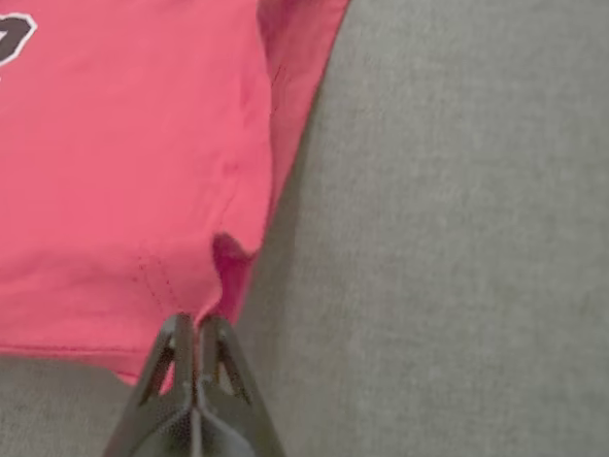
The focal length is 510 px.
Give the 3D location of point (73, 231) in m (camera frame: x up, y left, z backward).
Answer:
(0.000, 0.078, -0.163)

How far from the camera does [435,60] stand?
0.753 feet

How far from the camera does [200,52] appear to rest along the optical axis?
0.22m

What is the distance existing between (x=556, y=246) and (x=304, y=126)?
0.319 ft

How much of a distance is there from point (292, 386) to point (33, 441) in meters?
0.09

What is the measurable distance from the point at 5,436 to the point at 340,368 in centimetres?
11.7

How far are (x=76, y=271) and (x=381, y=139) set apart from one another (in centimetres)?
12.4

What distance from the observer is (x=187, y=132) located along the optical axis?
0.630 feet

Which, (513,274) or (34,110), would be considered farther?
(34,110)

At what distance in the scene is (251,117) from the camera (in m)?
0.19

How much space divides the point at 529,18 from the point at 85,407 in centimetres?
23.6

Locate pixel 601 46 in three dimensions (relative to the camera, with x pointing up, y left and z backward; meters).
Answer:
(0.070, -0.114, -0.234)

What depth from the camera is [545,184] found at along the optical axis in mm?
199

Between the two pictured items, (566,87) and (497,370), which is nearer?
(497,370)

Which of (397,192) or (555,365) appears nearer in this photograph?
(555,365)

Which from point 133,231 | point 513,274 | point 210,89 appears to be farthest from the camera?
point 210,89

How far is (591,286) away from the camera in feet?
0.59

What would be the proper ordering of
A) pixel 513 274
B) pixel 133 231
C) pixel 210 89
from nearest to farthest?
1. pixel 133 231
2. pixel 513 274
3. pixel 210 89

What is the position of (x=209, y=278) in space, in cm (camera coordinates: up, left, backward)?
(-1.3, 2.5, -13.6)

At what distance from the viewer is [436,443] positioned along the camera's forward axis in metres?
0.16

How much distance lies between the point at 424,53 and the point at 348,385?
0.467ft

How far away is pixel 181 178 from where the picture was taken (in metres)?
0.17

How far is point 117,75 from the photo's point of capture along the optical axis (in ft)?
0.72
